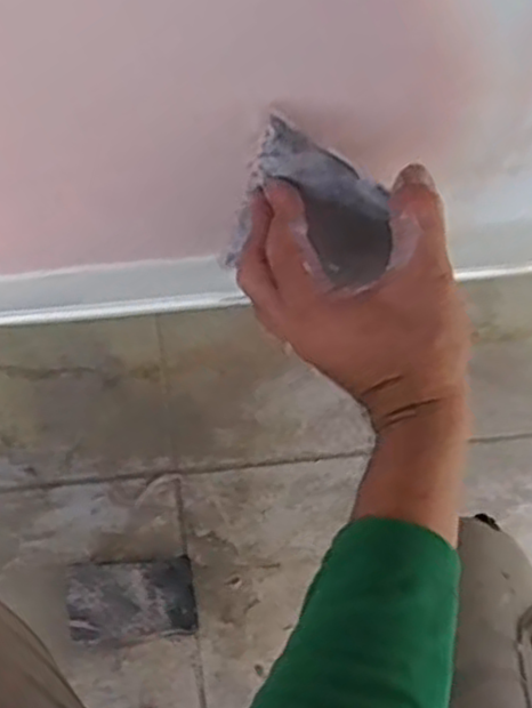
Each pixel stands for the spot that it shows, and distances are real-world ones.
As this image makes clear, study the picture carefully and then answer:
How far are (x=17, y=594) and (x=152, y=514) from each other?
168 millimetres

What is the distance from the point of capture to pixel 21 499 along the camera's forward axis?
874 mm

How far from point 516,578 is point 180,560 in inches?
14.18

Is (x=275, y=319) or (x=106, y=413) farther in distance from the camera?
(x=106, y=413)

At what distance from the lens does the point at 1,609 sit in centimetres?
57.3

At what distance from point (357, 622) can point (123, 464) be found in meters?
0.57

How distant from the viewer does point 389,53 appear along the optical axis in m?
0.41

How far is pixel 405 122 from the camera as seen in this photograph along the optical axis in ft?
1.47

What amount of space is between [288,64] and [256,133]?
0.143ft

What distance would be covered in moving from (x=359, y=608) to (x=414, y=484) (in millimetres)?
72

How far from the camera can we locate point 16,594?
2.710 ft

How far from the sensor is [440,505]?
0.41m

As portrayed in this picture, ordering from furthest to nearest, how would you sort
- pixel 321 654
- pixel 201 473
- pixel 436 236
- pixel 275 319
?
pixel 201 473 > pixel 275 319 > pixel 436 236 > pixel 321 654

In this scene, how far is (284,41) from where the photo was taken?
0.41 metres

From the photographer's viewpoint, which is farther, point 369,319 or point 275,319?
point 275,319

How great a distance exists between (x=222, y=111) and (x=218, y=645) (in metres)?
0.56

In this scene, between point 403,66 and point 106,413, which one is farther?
point 106,413

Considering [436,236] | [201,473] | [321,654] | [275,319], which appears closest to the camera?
[321,654]

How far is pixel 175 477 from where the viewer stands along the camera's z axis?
89.4 centimetres

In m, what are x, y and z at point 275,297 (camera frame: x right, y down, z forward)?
(0.004, -0.028, 0.457)

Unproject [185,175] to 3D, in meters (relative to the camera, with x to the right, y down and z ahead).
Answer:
(-0.048, -0.099, 0.489)

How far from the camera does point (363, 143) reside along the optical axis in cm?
45.3

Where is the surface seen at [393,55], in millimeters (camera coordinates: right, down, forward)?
(56, -132, 410)
